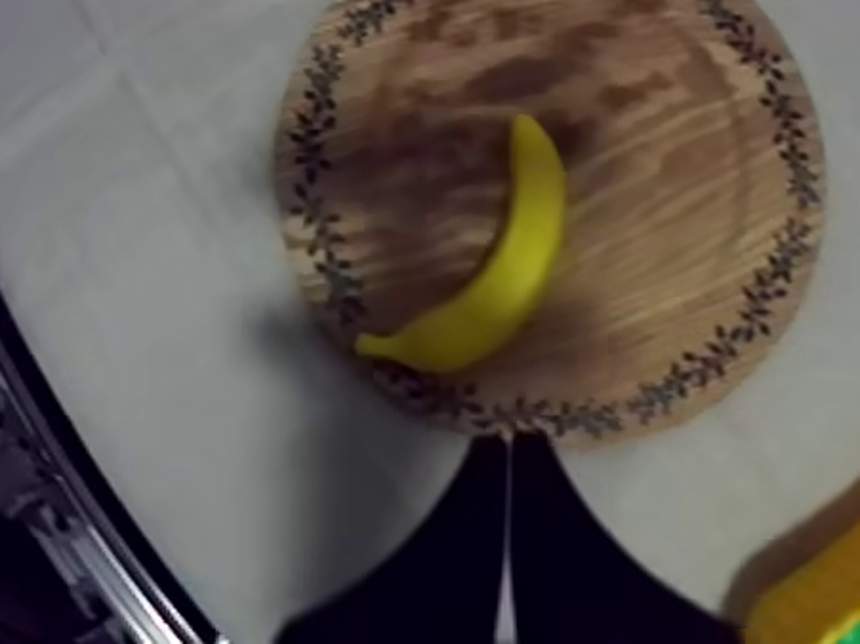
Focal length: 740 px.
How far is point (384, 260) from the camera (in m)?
0.38
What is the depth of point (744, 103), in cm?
40.4
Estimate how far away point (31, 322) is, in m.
0.35
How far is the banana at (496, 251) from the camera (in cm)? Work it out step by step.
Real size ≈ 12.4 cm
Opposite edges: (414, 367), (561, 163)
Apparent size = √((561 − 414)² + (367 − 163)²) = 251 px
Depth = focal length × real size / apparent size = 740 × 12.4 / 251 = 36.6 cm
